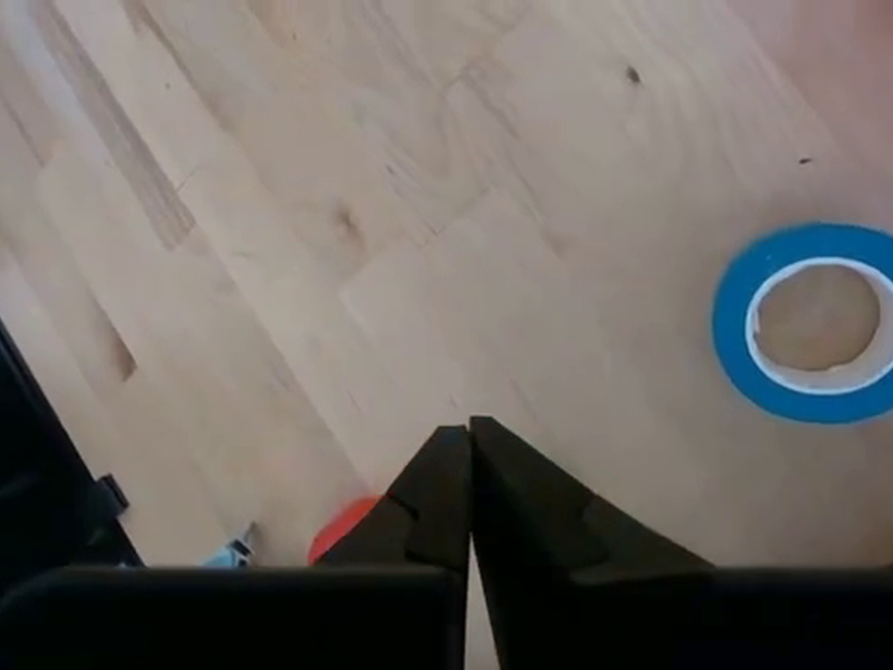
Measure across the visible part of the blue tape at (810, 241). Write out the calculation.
True span ≈ 6.0 cm
Opposite edges: (832, 224), (832, 423)
Span in pixels = 423 - 224 = 199 px
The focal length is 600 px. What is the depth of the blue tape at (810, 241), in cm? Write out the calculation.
Distance from the camera = focal length · true span / span in pixels = 600 · 6.0 / 199 = 18.1 cm
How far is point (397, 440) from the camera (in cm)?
28.2
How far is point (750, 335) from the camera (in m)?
0.189
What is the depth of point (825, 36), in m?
0.186
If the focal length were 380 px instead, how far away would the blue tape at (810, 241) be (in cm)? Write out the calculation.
Distance from the camera = focal length · true span / span in pixels = 380 · 6.0 / 199 = 11.5 cm
